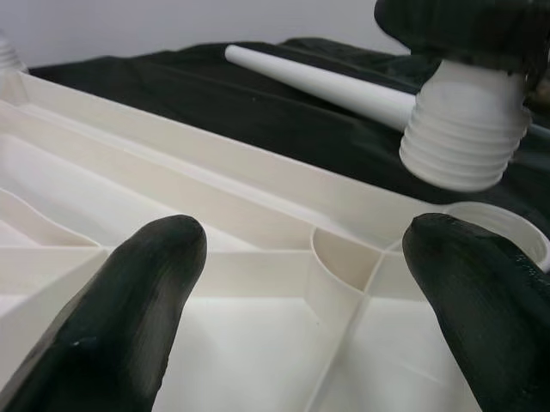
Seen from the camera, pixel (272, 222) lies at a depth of twenty centimetres.
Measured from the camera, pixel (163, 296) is seven centimetres away.
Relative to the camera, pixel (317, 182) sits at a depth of twenty centimetres.
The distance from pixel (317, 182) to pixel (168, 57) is thirty-six centimetres.
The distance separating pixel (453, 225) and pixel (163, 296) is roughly seven centimetres.
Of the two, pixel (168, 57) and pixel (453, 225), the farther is pixel (168, 57).
